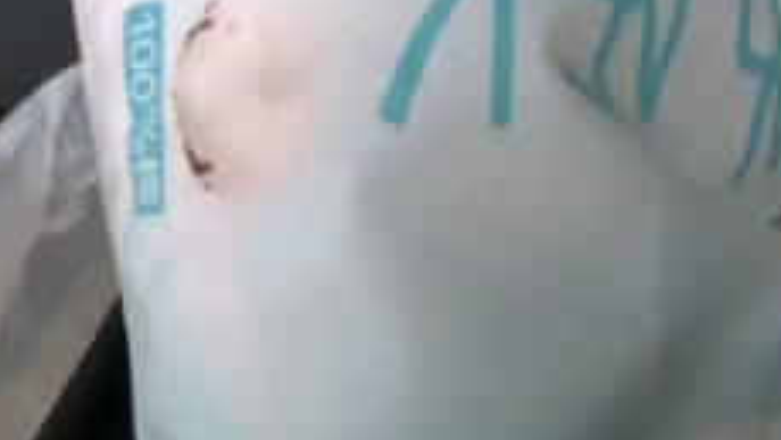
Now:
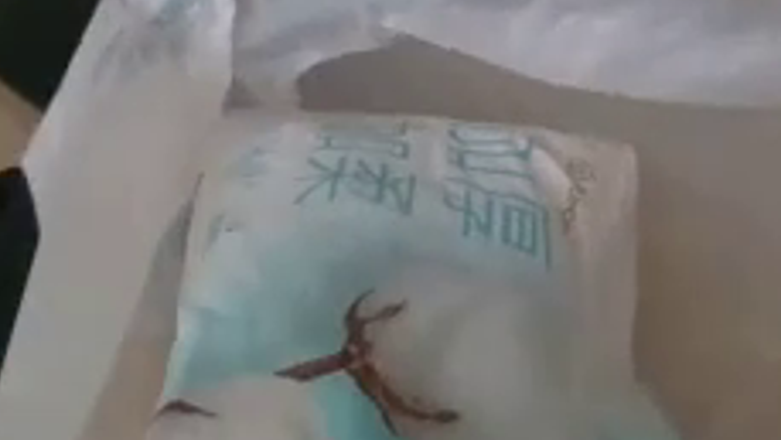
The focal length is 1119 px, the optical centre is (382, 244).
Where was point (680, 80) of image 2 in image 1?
hidden
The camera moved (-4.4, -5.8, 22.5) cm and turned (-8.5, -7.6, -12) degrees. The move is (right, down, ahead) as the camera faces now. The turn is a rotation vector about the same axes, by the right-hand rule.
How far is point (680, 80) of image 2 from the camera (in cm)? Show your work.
In image 1: hidden, so can't triangulate
Depth ≈ 21.0 cm
